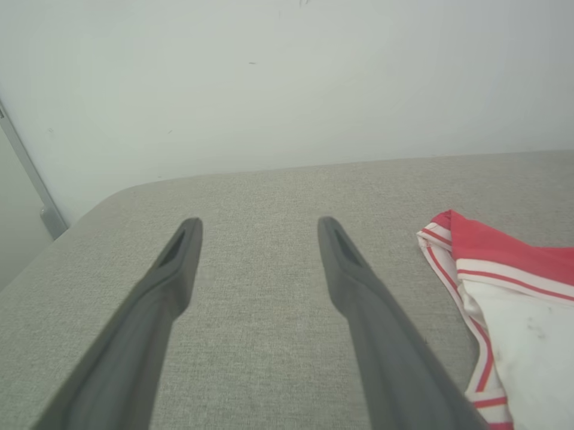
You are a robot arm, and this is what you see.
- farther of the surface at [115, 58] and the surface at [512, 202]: the surface at [115, 58]
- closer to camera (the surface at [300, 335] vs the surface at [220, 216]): the surface at [300, 335]
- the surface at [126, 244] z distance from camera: 35.3cm
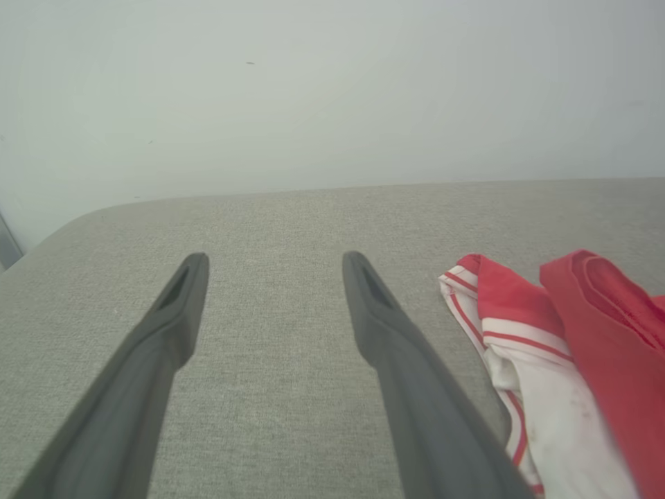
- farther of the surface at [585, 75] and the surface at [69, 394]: the surface at [585, 75]
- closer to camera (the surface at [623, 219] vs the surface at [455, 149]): the surface at [623, 219]
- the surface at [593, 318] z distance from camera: 18.8cm
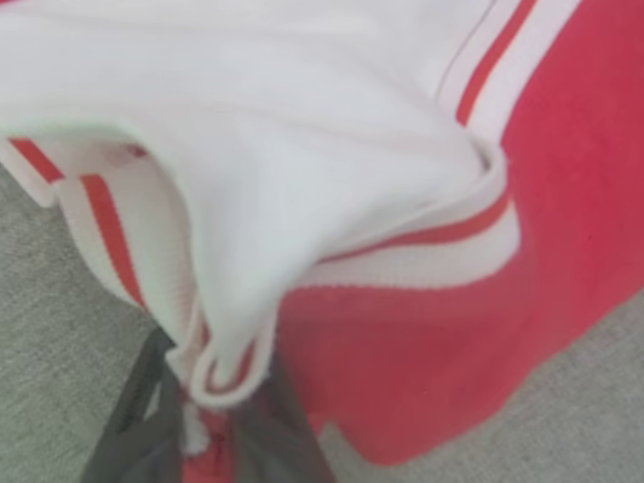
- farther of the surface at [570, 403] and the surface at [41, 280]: the surface at [570, 403]
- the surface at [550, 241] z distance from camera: 13.8cm
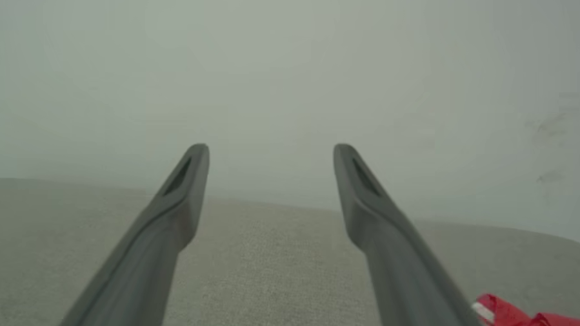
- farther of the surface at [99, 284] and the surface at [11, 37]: the surface at [11, 37]
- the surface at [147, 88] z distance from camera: 62.7cm
